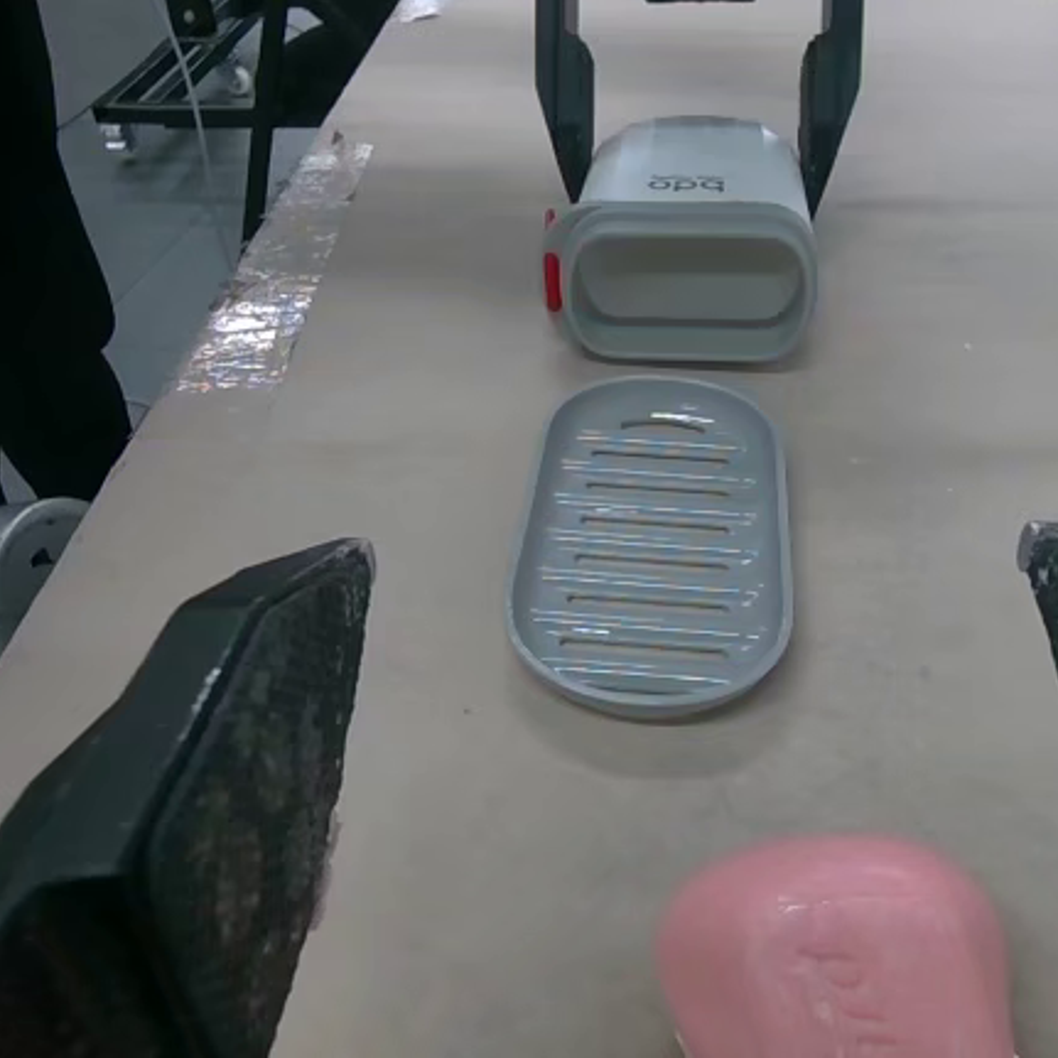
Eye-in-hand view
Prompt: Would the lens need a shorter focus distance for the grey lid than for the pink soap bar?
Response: No.

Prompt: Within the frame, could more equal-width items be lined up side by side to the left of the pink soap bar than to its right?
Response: Yes.

